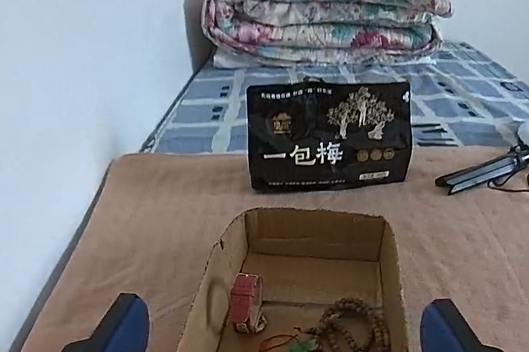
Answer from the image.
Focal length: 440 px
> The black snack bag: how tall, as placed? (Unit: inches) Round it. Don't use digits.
Five inches
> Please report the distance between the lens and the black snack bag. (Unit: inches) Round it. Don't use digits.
Twenty-three inches
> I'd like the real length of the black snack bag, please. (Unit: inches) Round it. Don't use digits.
Nine inches
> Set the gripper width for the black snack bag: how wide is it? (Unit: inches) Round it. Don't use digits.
Six inches
